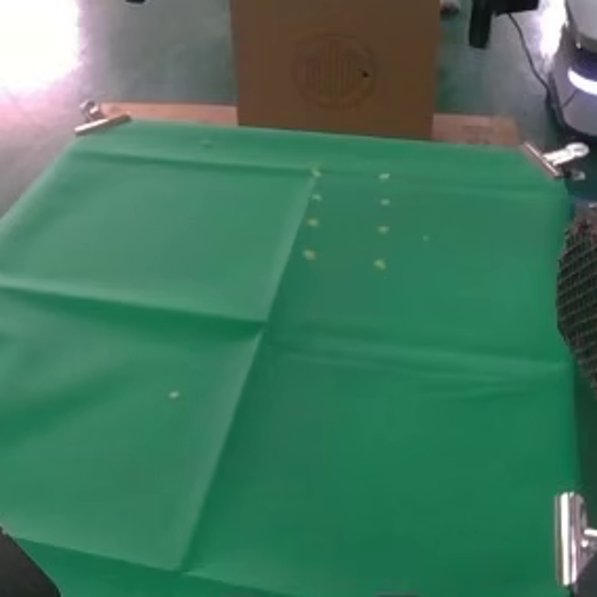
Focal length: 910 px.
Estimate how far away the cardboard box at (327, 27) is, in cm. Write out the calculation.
Real size ≈ 38.7 cm
Edge pixels: (231, 20), (438, 36)
Size in the image = sqrt((438 - 231)^2 + (36 - 20)^2) = 208 px
Depth = focal length * real size / size in the image = 910 * 38.7 / 208 = 169.3 cm
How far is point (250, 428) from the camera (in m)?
0.728
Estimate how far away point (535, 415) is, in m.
0.719
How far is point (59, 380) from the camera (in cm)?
78.1
